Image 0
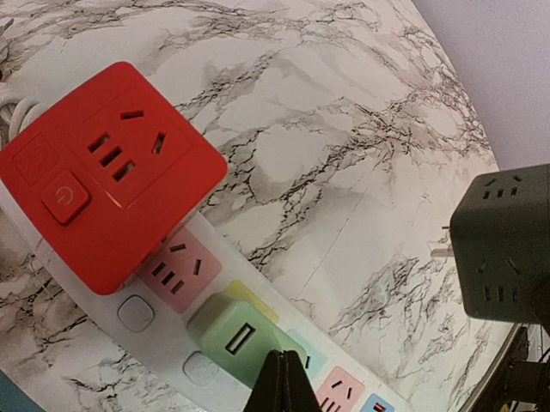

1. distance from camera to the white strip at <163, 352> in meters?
Roughly 0.121m
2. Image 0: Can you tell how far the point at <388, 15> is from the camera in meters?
Roughly 0.337m
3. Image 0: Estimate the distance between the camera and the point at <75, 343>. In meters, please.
Roughly 0.125m
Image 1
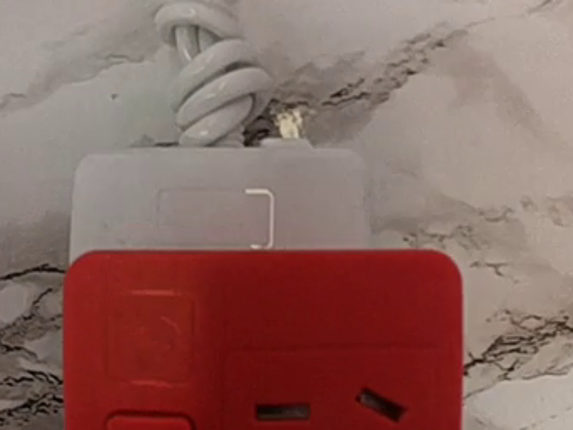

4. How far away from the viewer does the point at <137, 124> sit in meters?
Roughly 0.187m
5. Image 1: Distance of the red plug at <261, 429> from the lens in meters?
Roughly 0.077m
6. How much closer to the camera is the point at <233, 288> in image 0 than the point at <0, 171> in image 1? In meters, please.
0.044m
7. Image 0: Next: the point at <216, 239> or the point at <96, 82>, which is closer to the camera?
The point at <96, 82>
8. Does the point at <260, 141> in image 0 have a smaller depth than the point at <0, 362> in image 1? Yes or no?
No
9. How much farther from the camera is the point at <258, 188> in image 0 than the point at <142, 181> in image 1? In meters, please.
0.051m
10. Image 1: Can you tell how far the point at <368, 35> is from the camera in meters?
Roughly 0.188m
